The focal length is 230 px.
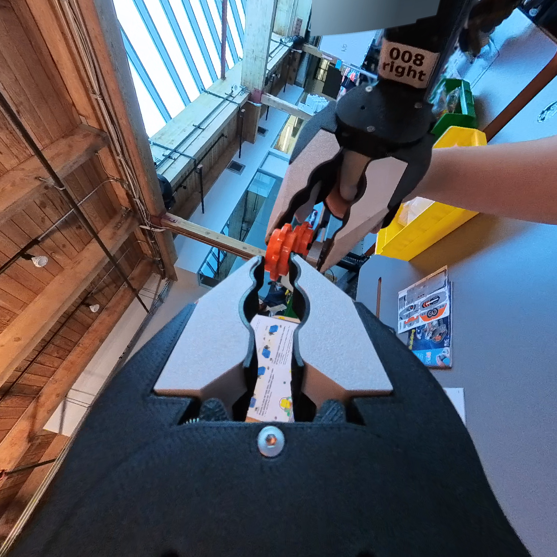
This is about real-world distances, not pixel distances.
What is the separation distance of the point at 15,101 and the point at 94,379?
395.5 cm

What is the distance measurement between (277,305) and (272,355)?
81.61 inches

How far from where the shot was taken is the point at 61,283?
9.163 ft

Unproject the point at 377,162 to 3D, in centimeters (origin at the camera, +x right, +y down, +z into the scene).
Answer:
(7.1, -8.4, 16.9)

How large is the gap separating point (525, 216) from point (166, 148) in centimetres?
518.9

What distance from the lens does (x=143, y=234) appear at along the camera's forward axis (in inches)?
154.27

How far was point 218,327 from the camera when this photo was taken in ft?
0.275

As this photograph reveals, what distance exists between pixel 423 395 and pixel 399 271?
0.754 meters

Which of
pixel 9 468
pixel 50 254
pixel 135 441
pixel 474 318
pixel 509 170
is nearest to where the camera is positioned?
pixel 135 441

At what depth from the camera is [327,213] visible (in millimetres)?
2624

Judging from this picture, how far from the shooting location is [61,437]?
13.049 feet

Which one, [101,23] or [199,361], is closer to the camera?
[199,361]

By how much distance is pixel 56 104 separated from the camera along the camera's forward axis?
2.154 metres

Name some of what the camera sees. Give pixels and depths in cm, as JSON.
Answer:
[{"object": "yellow plastic bin", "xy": [422, 223], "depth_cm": 56.3}, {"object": "orange toothed plastic wheel", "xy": [276, 251], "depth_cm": 14.2}, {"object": "bare forearm", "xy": [488, 184], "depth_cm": 23.9}, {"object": "printed booklet", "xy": [425, 316], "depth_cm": 55.0}, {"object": "green bin", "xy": [455, 105], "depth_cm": 68.4}, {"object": "white instruction sheet", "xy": [272, 367], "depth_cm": 66.4}]

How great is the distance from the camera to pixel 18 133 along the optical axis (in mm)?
1968

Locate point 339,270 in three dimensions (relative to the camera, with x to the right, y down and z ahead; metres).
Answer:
(0.978, -0.124, 3.760)

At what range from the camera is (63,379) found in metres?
3.387

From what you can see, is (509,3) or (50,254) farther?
(50,254)
